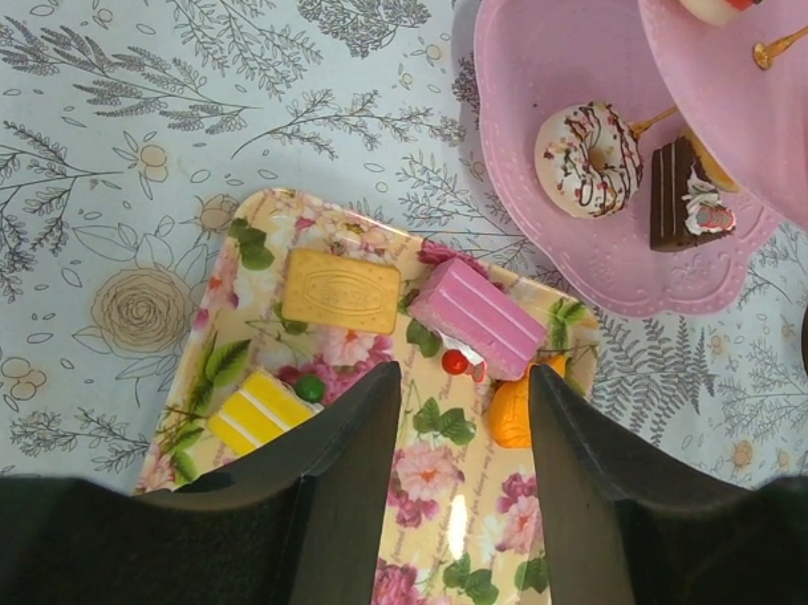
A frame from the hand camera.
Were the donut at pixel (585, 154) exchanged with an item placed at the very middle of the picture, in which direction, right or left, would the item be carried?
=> right
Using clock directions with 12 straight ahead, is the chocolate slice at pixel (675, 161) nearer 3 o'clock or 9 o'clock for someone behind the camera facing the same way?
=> 3 o'clock
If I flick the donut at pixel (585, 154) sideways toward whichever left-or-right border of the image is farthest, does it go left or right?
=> left
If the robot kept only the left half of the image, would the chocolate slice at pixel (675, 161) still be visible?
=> no
